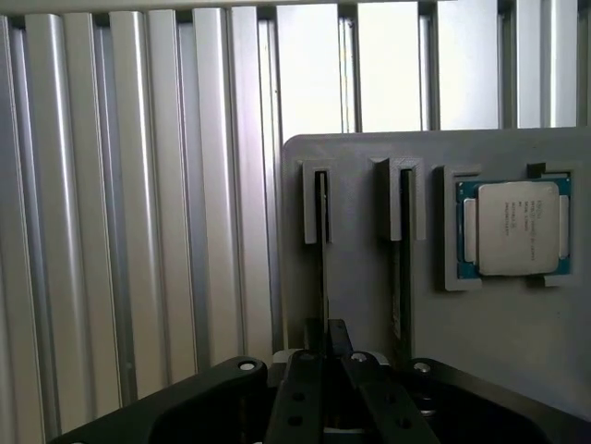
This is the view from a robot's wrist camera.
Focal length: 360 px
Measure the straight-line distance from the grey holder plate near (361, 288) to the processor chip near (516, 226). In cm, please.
7.4

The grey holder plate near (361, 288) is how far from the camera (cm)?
17.4

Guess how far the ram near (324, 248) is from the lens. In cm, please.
15.6

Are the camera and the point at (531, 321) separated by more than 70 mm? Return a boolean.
True

